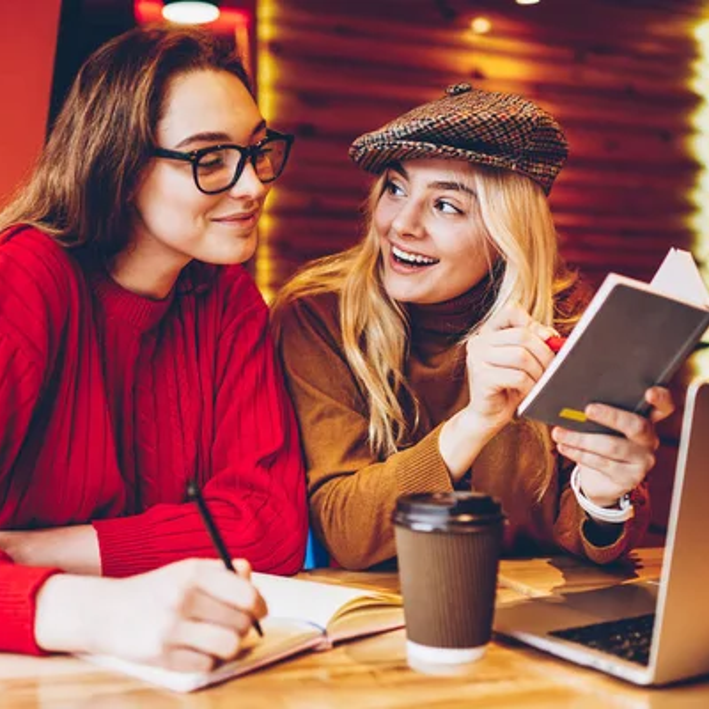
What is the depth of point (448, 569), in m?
0.910
